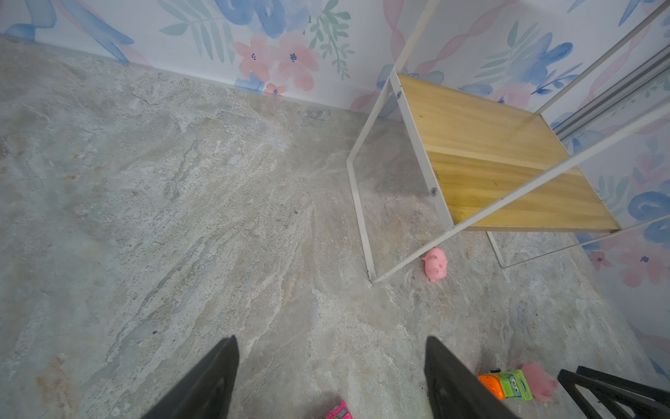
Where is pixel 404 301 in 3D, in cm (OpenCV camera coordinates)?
(10.8, 11.8, 33.9)

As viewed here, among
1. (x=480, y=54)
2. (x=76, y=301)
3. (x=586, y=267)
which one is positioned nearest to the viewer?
(x=76, y=301)

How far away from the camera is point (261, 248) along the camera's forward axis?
30.4 cm

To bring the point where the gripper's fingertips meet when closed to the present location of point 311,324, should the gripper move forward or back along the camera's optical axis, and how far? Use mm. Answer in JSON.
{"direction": "forward", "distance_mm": 190}

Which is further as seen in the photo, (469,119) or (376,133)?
(376,133)

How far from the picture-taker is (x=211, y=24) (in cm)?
35.8

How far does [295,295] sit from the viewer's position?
292mm

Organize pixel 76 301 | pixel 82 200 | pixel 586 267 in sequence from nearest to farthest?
pixel 76 301
pixel 82 200
pixel 586 267

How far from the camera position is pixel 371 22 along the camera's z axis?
386mm

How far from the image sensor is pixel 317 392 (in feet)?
0.839

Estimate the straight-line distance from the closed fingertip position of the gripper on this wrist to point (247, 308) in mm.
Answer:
205

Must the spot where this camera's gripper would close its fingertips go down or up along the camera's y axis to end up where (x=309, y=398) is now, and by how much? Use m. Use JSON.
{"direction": "down", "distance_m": 0.133}

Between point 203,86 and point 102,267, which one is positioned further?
point 203,86

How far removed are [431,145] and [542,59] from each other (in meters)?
0.469

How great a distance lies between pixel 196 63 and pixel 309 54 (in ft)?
0.626

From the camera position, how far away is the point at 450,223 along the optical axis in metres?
0.206

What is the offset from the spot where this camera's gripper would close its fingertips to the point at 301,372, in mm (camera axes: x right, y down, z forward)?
(-31, 112, 165)

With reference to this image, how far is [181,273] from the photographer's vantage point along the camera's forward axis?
0.861ft

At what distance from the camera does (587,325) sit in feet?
1.462

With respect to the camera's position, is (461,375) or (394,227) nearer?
(461,375)

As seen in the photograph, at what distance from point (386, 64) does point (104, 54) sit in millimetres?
471

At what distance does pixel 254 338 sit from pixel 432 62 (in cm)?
53.4

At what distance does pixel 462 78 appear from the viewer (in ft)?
1.621

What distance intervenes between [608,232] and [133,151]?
61.9cm

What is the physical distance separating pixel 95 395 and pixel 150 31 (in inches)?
17.26

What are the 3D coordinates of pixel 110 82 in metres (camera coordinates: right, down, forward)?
(-0.315, -0.177, 0.337)

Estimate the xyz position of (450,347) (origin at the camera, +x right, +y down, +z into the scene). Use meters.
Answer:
(0.171, 0.176, 0.332)
